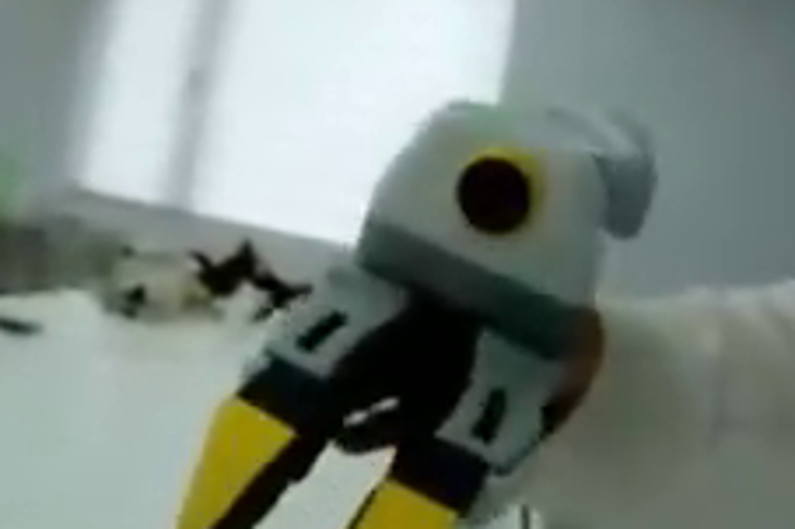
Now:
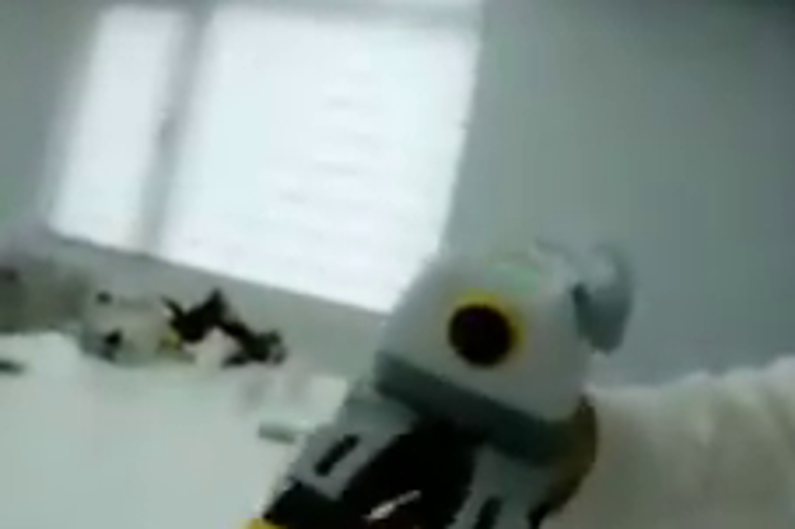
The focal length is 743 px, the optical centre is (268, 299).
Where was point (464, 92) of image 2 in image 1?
[500, 30]
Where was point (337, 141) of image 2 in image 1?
[372, 86]
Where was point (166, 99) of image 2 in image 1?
[192, 48]
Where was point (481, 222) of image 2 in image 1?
hidden
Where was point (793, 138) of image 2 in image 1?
out of view
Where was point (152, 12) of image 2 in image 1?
out of view
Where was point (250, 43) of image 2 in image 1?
out of view
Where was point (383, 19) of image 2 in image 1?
out of view
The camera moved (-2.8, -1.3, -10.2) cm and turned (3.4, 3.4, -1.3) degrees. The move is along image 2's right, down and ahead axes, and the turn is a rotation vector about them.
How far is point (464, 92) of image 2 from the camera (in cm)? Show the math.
Same point in image 1: (500, 30)
Lens distortion: too large to triangulate
Depth ~ 248.9 cm
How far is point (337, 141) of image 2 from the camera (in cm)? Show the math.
Same point in image 1: (372, 86)
Lens distortion: too large to triangulate
Depth ~ 263.5 cm
